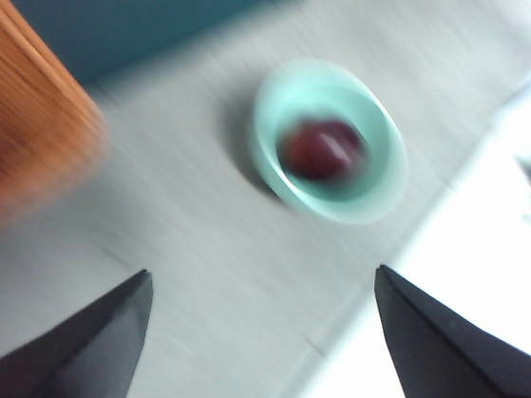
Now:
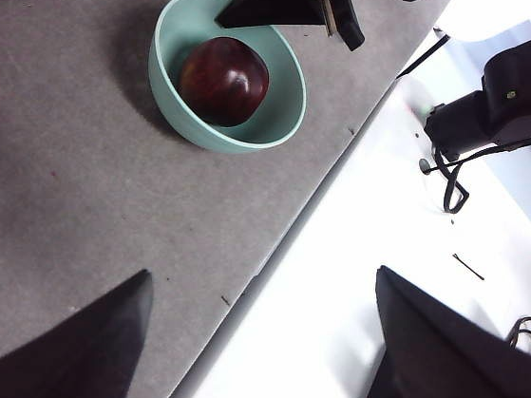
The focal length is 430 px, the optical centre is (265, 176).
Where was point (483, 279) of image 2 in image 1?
out of view
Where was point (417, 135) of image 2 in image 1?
[516, 181]
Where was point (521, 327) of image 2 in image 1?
out of view
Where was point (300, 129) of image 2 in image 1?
[391, 179]
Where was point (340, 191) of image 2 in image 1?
[433, 240]
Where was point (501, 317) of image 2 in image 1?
out of view
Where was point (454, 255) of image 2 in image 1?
out of view
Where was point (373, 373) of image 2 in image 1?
out of view
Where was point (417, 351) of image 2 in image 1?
on the gripper
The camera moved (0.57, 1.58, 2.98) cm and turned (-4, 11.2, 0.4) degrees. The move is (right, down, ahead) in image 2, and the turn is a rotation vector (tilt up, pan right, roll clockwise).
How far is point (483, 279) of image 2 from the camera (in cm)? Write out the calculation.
In image 1: out of view, so can't triangulate
Depth: about 49.7 cm
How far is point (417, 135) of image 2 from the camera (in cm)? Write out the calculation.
In image 1: (516, 181)
Lens distortion: small
Corrected for the turn = (516, 181) rotated by (4, -11.2, -0.4) degrees = (414, 150)
Shift in y = 150 - 135 = 15 px
Pixels from centre = 150 - 176 = -26 px
Depth = (focal length * move down - pixels from centre * move ahead) / shift = (430 * 1.58 - (-26) * 2.98) / 15 = (679.4 - (-77.48)) / 15 = 756.88 / 15 = 50.5 cm
